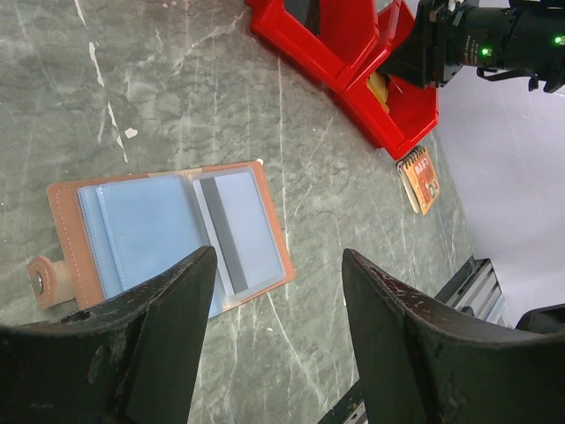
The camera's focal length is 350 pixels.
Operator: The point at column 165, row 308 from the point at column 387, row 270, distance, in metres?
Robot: about 0.363 m
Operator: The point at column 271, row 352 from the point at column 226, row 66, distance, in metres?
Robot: about 0.244 m
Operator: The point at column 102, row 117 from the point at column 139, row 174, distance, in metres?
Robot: about 0.042 m
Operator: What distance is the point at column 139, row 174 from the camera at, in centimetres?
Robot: about 22.3 cm
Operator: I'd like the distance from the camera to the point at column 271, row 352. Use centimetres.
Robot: about 26.6 cm
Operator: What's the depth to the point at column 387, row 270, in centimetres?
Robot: about 41.1 cm
